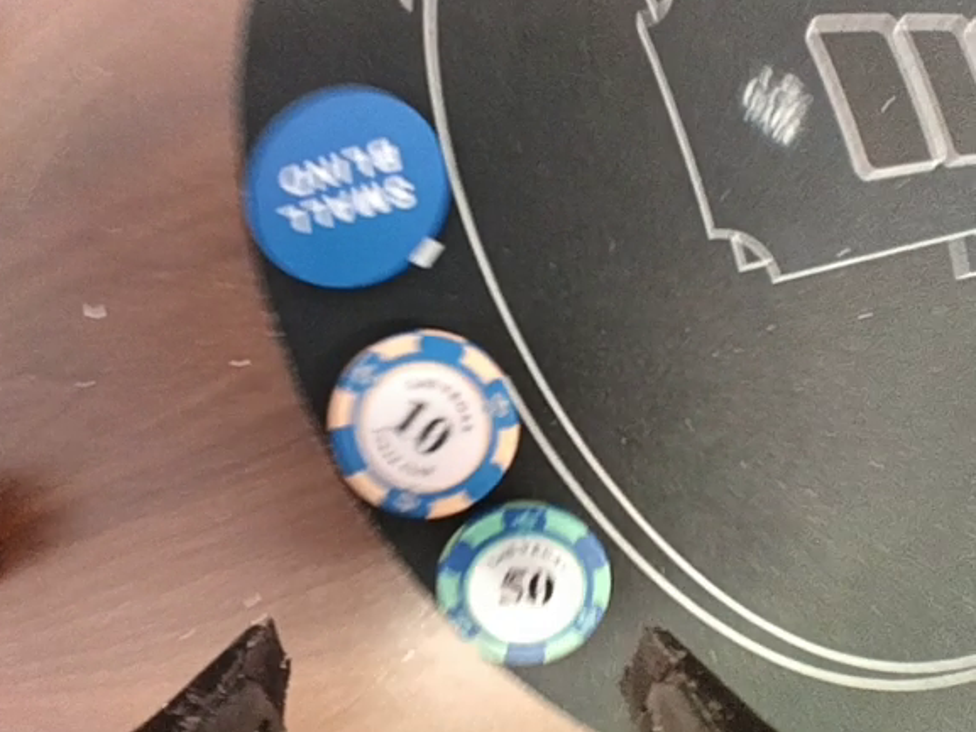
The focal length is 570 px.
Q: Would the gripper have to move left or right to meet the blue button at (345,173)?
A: left
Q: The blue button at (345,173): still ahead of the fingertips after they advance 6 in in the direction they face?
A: no
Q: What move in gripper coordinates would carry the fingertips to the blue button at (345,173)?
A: left 1.0 in; up 3.0 in; forward 2.8 in
